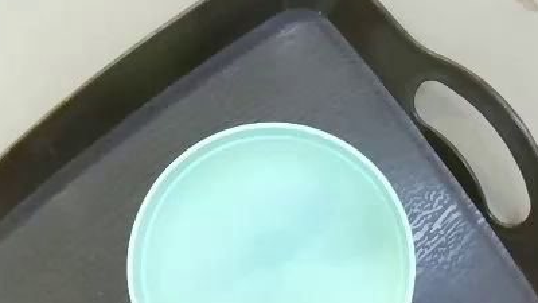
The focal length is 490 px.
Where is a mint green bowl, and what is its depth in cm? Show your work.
Pixel: (272, 265)
Opposite edges: (127, 267), (414, 267)
Size in pixels = 414 - 127 = 287 px
Actual size ≈ 11.3 cm
Depth = focal length · actual size / size in pixels = 490 · 11.3 / 287 = 19.3 cm
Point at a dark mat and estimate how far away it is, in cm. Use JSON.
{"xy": [30, 272], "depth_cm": 25.0}
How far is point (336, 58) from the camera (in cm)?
25.2
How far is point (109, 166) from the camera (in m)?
0.254
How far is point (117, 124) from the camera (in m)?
0.256
